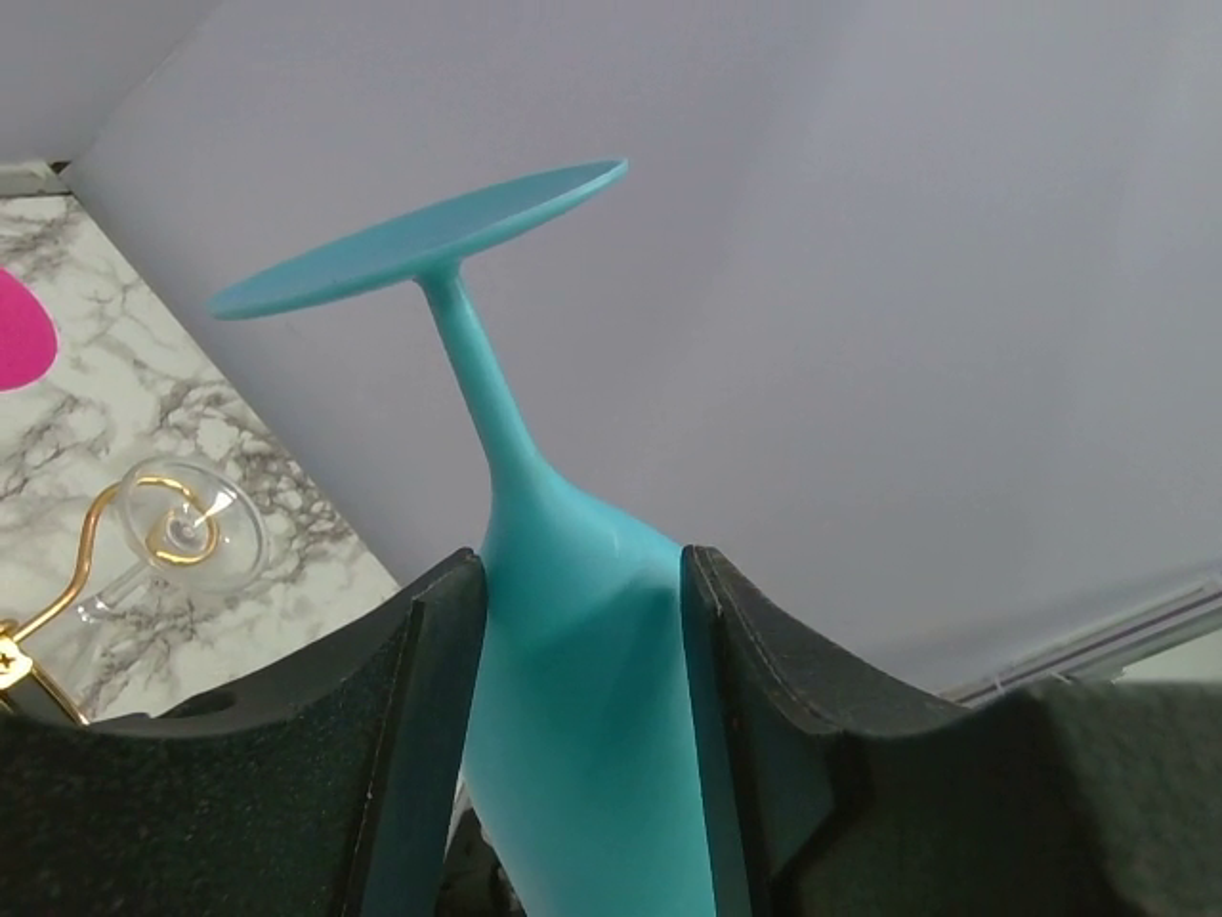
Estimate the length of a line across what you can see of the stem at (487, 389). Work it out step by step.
Real size ≈ 4.0 cm
Endpoints: (445, 270), (522, 484)
Size in the image = √((522 - 445)² + (484 - 270)²) = 227 px
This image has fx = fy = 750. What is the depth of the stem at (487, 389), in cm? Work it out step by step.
Depth = focal length × real size / size in the image = 750 × 4.0 / 227 = 13.2 cm
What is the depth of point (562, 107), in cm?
68.9
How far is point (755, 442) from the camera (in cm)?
79.1
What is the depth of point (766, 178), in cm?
68.8
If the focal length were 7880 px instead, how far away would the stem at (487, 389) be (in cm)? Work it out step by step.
Depth = focal length × real size / size in the image = 7880 × 4.0 / 227 = 138.9 cm
